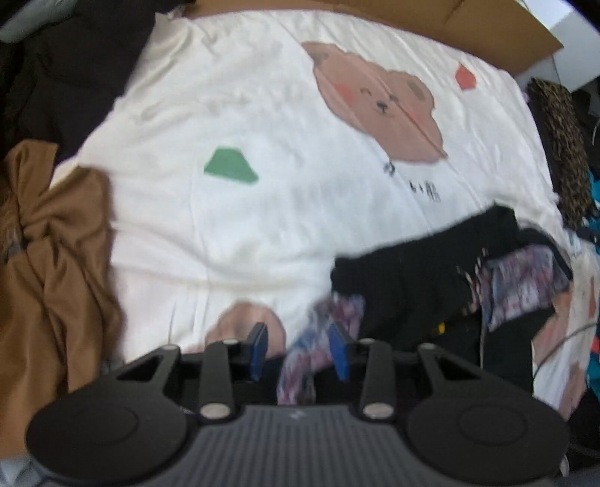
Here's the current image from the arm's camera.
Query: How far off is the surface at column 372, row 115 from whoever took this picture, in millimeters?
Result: Roughly 285 mm from the viewpoint.
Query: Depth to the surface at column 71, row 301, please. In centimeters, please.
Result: Maybe 18.8 cm.
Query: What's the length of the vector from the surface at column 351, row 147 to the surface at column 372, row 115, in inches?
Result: I'd say 2.3 in.
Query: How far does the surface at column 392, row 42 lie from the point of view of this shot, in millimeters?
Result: Maybe 302 mm.
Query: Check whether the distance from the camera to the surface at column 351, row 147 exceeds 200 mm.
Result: Yes
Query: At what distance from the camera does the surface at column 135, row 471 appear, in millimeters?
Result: About 35 mm from the camera.
